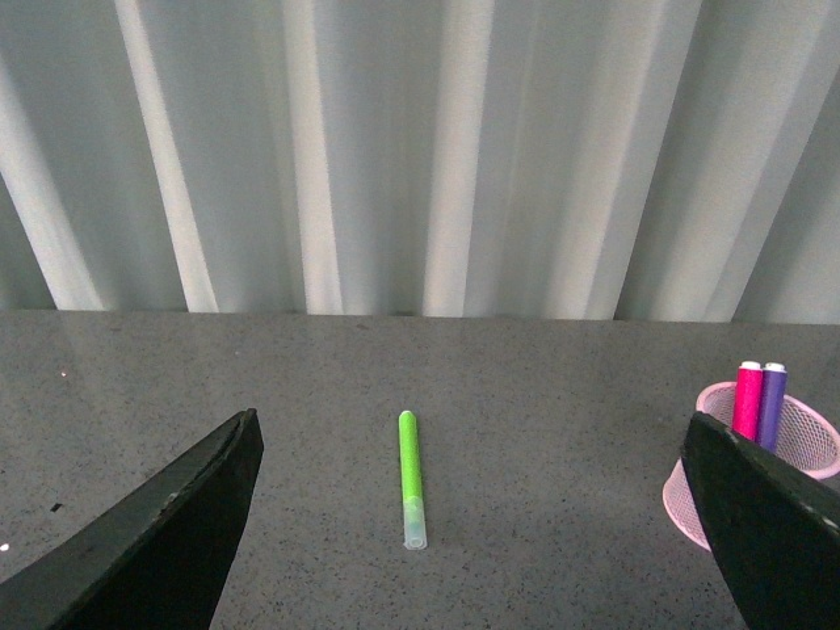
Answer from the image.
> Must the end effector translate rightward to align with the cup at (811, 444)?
yes
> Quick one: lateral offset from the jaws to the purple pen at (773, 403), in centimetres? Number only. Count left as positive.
-23.7
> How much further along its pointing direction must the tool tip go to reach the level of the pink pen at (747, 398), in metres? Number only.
0.215
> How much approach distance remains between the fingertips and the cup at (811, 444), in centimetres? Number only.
20.3
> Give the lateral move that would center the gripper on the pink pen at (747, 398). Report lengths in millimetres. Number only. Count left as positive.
-224
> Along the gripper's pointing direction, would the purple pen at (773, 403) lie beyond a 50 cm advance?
no
